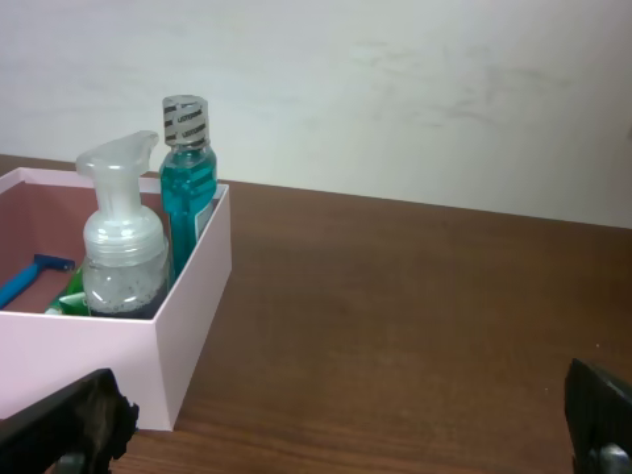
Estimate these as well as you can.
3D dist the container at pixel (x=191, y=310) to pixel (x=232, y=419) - 8 cm
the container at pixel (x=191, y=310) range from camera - 29 cm
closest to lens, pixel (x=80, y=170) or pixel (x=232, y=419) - pixel (x=80, y=170)
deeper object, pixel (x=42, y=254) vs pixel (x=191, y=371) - pixel (x=42, y=254)
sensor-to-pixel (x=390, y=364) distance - 34 cm
